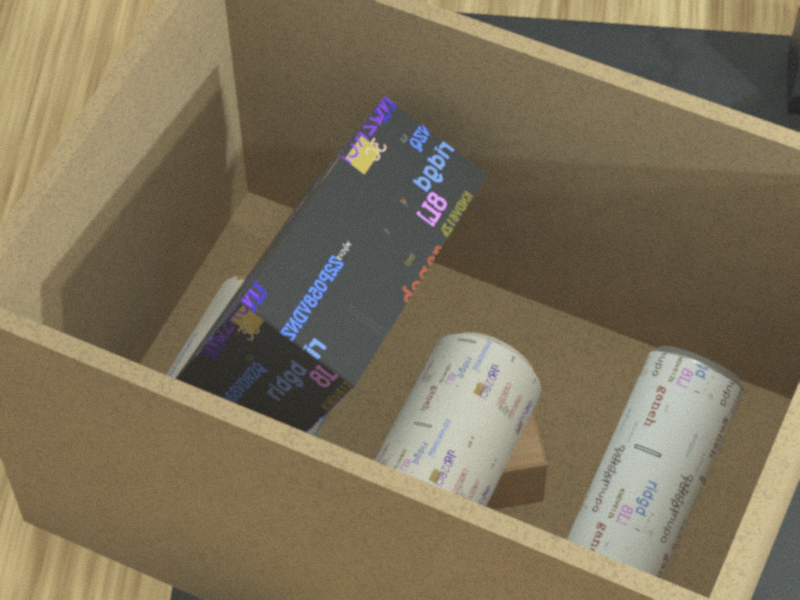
From the viewpoint, the spot at pixel (593,328) is farther than the can @ (658,460) by approximately 159 mm.
The distance of the box @ (337,273) from the spot at pixel (593,328) is about 245 mm.
The camera depth at the spot at pixel (725,342) is 1126 mm.
